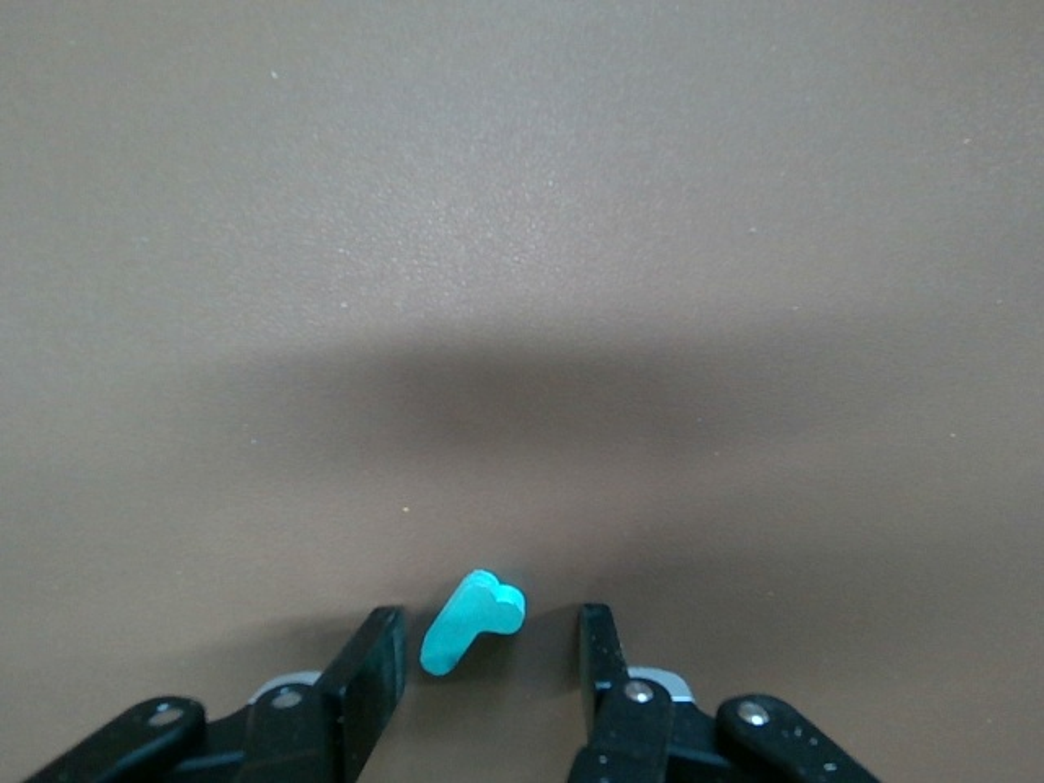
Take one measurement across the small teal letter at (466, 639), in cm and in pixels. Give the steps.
Actual size: about 2.6 cm
Edge pixels: (440, 676), (506, 583)
Apparent size = sqrt((506 - 440)^2 + (676 - 583)^2) = 114 px
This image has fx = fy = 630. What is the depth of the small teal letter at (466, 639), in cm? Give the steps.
Depth = focal length * actual size / apparent size = 630 * 2.6 / 114 = 14.4 cm
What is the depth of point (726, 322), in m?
0.145
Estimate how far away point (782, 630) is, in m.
0.156
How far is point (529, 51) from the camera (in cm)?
13.5
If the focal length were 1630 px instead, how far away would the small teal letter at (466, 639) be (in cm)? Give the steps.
Depth = focal length * actual size / apparent size = 1630 * 2.6 / 114 = 37.2 cm
